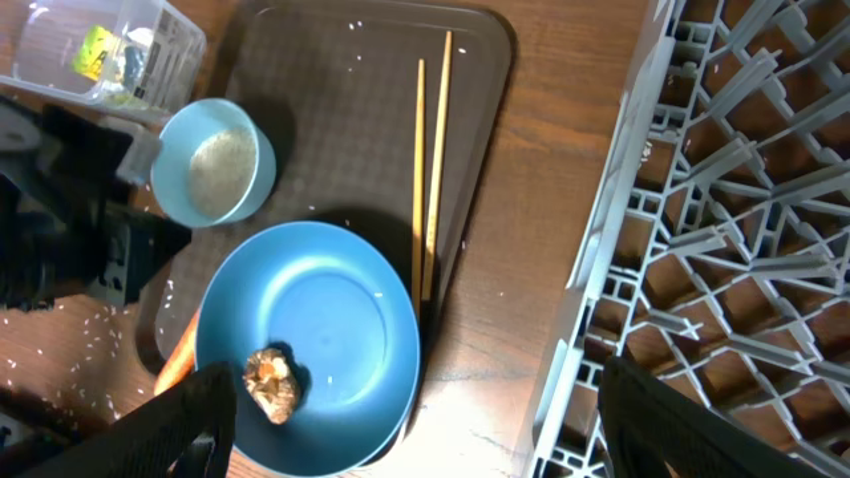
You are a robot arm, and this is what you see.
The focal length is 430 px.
### how far the light-blue cup near [210, 117] from gripper fingers
Roughly is fine. Spell it out.
Forty-one centimetres.

